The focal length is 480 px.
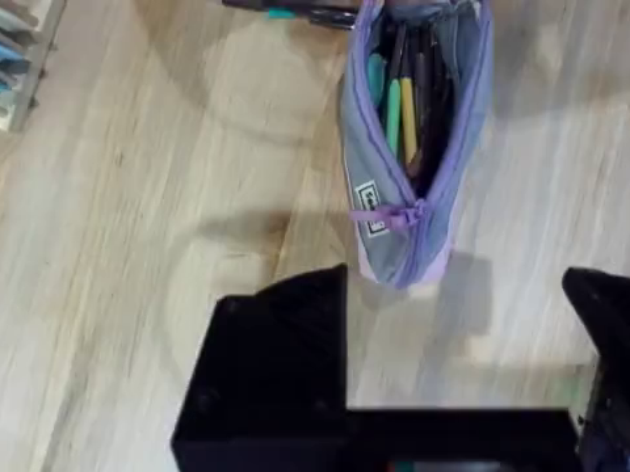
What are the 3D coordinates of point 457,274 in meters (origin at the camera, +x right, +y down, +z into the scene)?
(0.122, 0.033, 0.399)

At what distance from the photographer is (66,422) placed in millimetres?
397

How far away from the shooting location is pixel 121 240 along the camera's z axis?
40.3cm

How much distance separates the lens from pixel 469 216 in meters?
0.401

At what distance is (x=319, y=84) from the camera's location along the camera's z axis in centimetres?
40.7

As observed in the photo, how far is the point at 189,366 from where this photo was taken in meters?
0.398

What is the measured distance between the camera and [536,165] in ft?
1.320

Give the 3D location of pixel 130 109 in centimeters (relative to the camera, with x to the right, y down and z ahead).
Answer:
(-15.1, -10.4, 40.7)

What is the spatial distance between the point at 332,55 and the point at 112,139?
0.196 m

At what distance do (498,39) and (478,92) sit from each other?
0.116m

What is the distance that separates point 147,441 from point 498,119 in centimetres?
39.6

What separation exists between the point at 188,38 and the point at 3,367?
1.003ft

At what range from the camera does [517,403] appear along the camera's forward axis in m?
0.394

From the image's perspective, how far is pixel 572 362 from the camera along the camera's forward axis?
395mm

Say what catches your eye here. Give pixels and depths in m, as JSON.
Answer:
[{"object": "bag", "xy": [412, 146], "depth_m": 0.371}]
